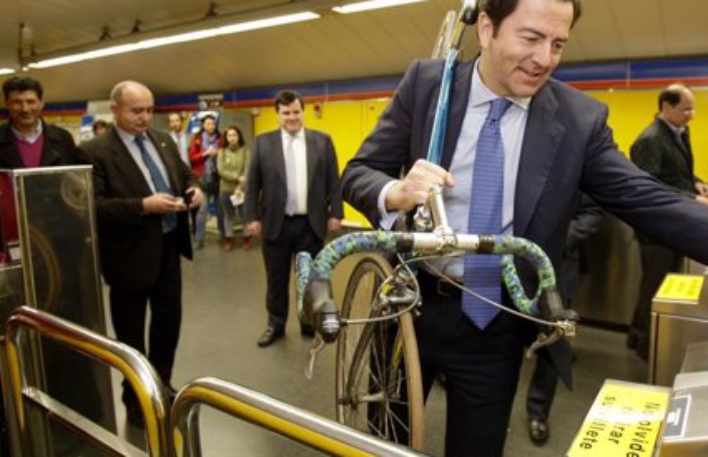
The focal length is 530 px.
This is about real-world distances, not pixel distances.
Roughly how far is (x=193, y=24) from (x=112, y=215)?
5641 mm

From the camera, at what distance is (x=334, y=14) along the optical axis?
6.82 m

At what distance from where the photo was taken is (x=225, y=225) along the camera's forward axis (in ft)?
24.6

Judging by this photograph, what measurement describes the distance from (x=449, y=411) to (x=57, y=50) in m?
10.9

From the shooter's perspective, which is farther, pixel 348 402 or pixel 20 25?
pixel 20 25

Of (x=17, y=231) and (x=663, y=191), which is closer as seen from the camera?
(x=663, y=191)

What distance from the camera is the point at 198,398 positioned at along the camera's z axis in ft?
3.10

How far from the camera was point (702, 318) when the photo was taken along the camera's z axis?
49.0 inches

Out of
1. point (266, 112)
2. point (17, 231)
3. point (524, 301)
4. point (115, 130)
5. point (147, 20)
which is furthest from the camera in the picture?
point (266, 112)

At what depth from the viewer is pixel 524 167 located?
111 centimetres

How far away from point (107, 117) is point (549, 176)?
11873 mm

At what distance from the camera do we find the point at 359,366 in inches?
55.8

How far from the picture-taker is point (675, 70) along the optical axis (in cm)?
566

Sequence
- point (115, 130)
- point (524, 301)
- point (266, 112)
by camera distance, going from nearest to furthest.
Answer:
1. point (524, 301)
2. point (115, 130)
3. point (266, 112)

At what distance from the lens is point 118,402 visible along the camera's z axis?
3028mm

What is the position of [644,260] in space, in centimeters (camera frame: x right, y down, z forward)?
(186, 20, 323)

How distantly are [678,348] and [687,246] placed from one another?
412mm

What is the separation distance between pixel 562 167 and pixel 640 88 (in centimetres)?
589

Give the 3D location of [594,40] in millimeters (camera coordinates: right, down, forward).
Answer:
(2799, -2191, 5890)

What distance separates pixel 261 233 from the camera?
3.73m

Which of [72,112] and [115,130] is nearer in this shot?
[115,130]

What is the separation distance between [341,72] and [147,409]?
802cm

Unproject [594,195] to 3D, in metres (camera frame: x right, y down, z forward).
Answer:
(0.56, -0.08, 1.19)
